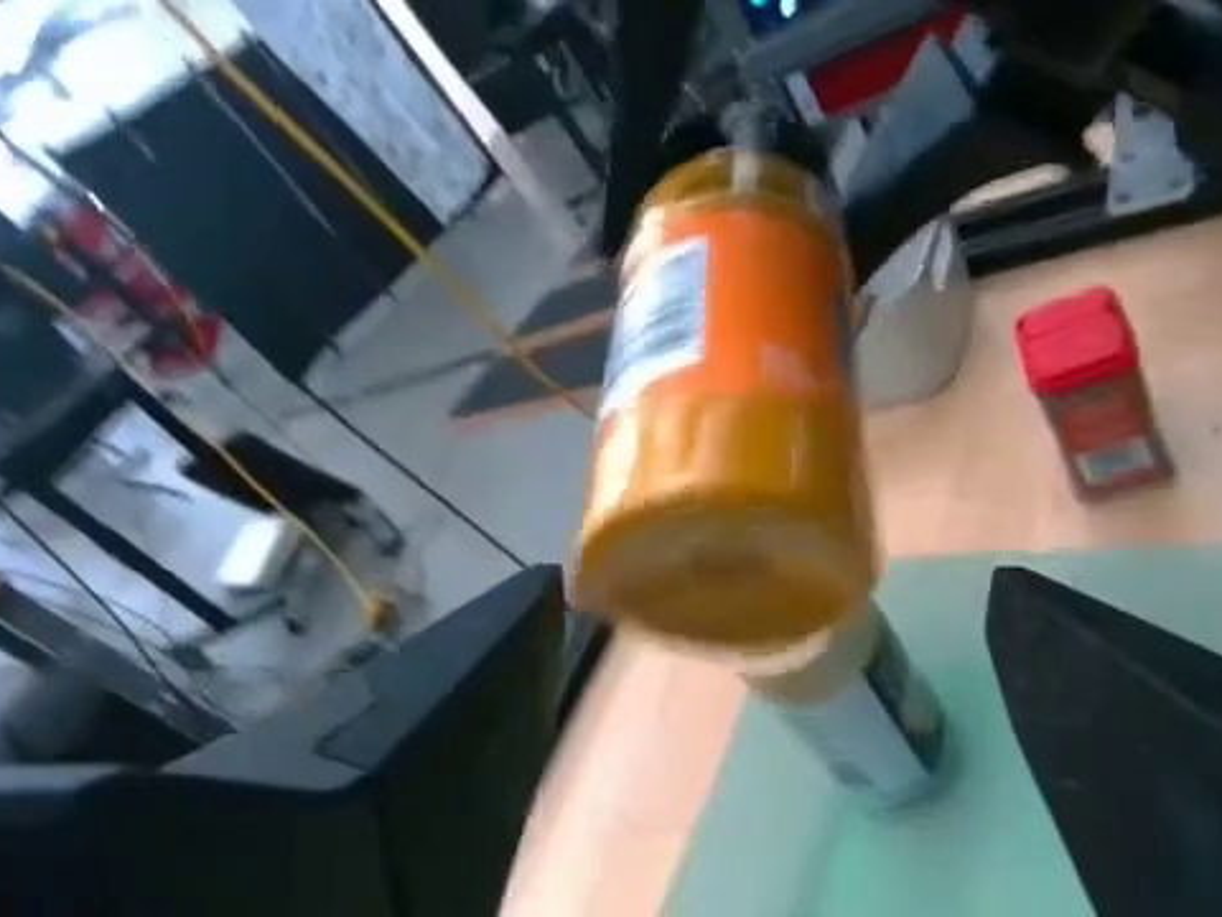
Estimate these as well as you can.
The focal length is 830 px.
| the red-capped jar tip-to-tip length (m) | 0.10 |
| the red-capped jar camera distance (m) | 0.38 |
